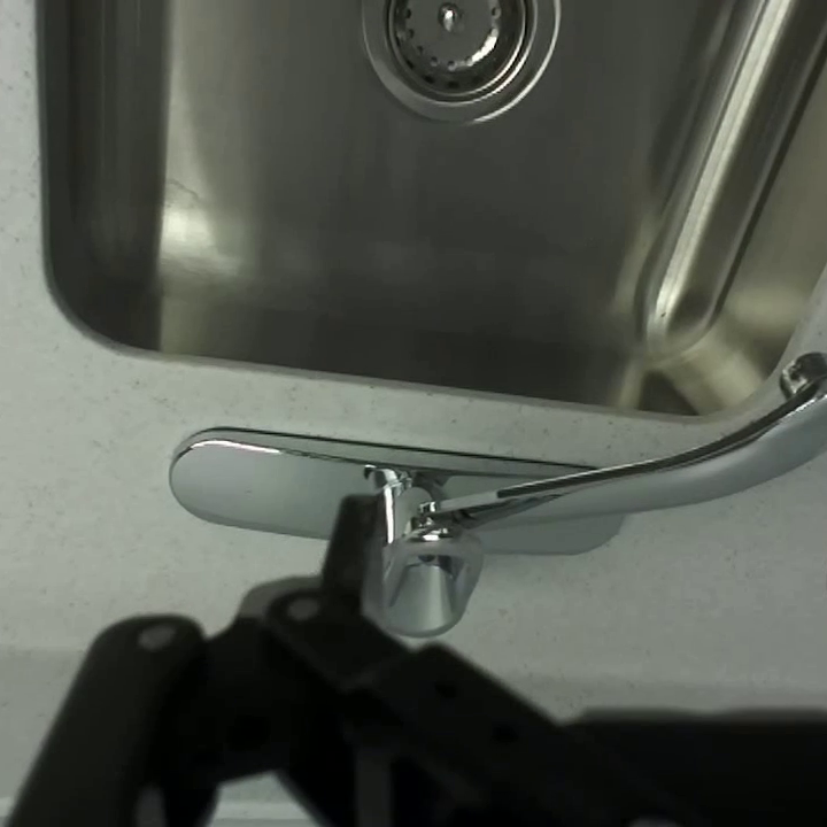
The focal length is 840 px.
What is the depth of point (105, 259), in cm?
49.5
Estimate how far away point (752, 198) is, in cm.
54.1
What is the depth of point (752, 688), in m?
0.61
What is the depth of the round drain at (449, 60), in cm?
53.0
